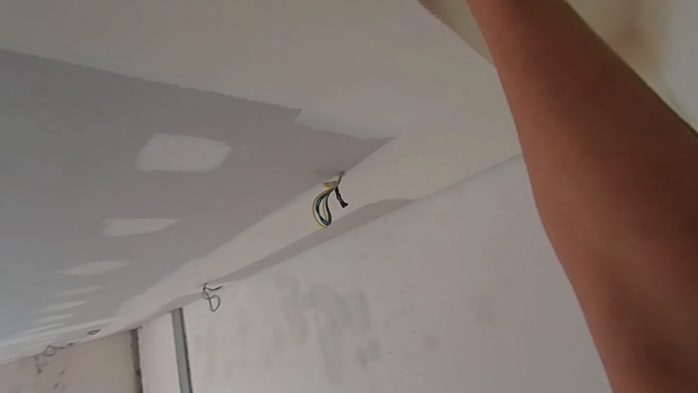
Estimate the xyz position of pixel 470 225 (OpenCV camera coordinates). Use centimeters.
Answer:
(38.6, 9.1, 99.1)

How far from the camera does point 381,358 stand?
1141 millimetres

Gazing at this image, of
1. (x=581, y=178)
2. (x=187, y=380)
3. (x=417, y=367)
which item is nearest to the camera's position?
(x=581, y=178)

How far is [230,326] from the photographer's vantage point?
198.8 cm

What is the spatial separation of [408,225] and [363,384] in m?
0.66

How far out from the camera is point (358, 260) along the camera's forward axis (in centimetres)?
122.4

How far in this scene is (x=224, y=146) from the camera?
0.40m

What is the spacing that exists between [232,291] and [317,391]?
0.77m

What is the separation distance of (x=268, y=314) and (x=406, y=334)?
0.86 m

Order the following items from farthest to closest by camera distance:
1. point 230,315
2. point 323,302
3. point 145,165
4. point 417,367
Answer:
point 230,315
point 323,302
point 417,367
point 145,165

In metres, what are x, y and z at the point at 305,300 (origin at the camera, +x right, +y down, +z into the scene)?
(-0.204, 0.483, 1.447)

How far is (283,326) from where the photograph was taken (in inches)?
62.40

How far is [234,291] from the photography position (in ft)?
6.04

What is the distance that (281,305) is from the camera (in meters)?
1.56

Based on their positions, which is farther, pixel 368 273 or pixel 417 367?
pixel 368 273

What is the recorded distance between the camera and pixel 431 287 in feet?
3.47

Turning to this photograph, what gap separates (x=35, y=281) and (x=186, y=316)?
185.7 centimetres

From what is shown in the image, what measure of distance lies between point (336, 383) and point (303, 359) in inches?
9.37

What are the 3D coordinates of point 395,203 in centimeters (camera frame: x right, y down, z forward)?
(16.4, 2.6, 109.4)

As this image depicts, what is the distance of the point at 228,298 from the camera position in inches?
74.98

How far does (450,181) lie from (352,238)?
446mm

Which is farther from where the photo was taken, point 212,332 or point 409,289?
point 212,332

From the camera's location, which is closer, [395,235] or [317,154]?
[317,154]
